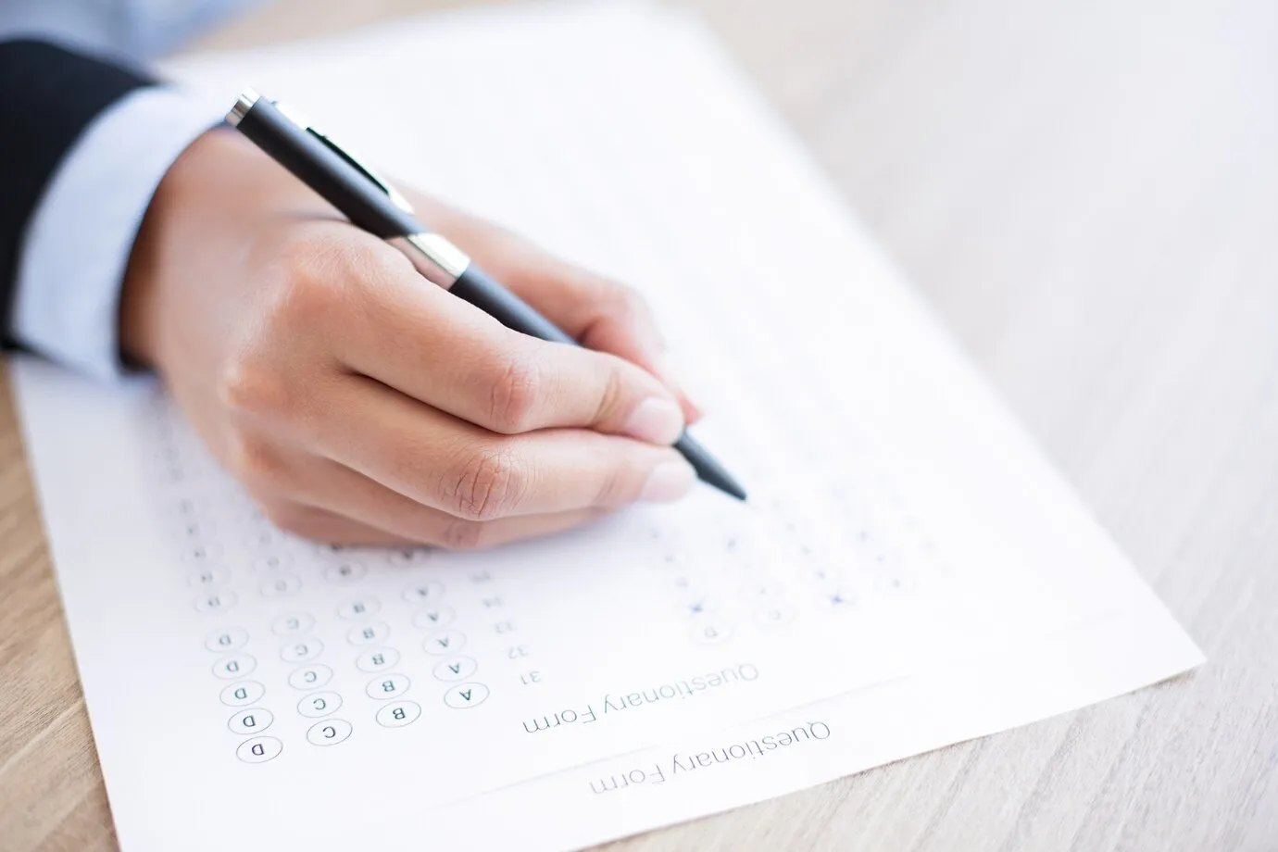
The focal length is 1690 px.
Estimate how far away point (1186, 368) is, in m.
0.40
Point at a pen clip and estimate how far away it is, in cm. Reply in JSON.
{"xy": [346, 157], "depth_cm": 34.4}
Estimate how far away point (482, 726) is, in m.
0.32
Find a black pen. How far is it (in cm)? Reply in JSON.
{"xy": [410, 235], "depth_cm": 34.4}
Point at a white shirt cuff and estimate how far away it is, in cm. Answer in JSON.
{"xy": [97, 226], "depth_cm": 37.8}
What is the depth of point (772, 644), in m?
0.34
